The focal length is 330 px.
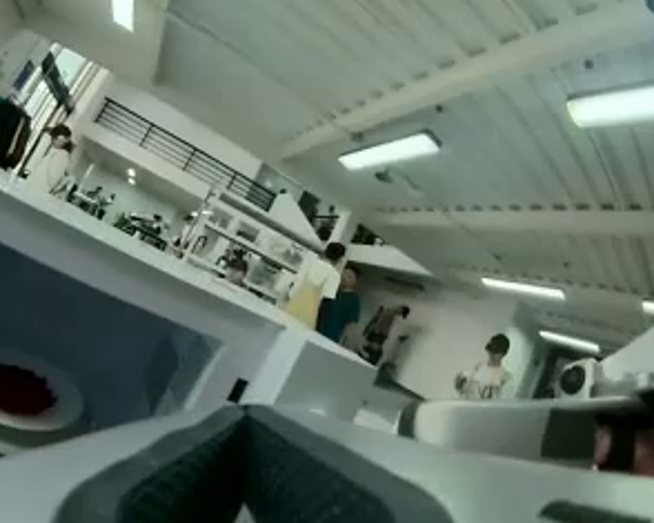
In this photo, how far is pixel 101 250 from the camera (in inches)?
7.05

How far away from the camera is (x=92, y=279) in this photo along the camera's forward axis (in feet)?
0.590

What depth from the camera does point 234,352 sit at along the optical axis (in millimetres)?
244

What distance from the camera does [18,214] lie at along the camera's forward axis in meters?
0.147

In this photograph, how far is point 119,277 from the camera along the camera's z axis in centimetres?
18.9
